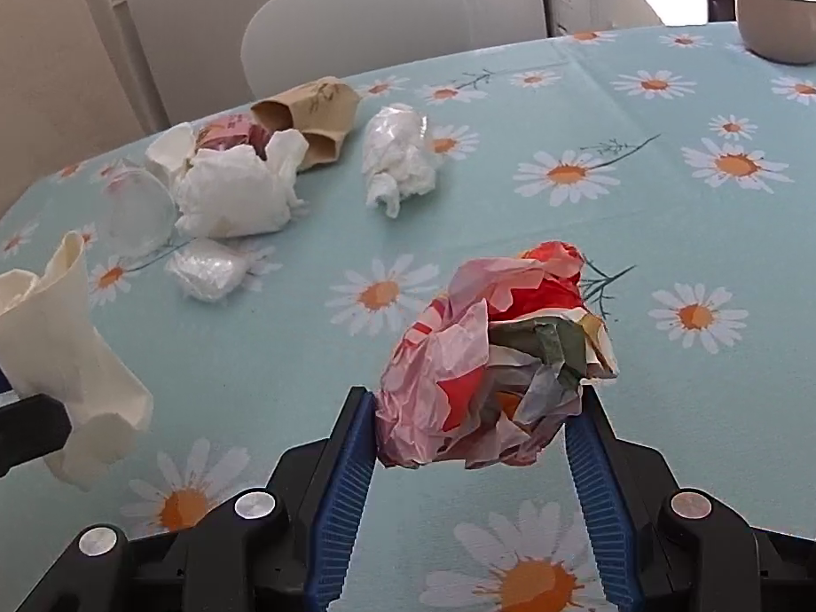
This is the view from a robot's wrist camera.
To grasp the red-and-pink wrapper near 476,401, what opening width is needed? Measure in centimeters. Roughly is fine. roughly 5cm
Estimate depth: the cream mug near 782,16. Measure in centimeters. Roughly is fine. roughly 38cm
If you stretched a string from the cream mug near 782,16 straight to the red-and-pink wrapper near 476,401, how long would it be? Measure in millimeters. roughly 467mm
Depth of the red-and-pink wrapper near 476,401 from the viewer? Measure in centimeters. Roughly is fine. roughly 10cm
